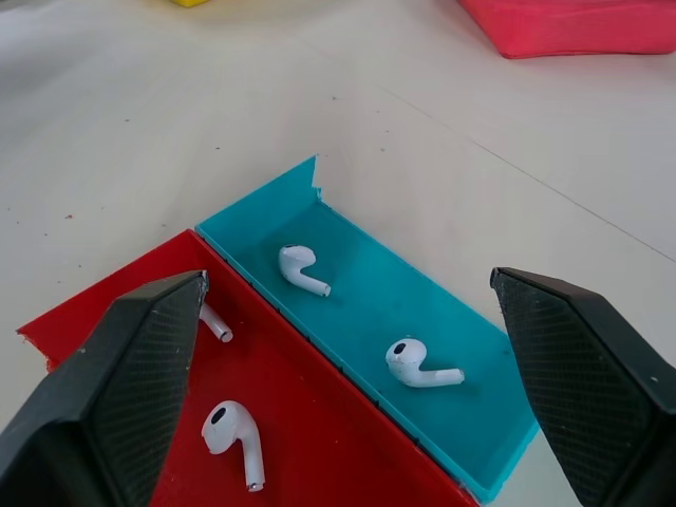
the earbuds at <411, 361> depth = 0.162 m
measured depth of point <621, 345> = 0.064 m
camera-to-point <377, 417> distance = 0.137 m
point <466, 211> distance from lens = 0.265 m
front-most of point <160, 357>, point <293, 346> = point <160, 357>
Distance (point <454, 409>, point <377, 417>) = 0.045 m
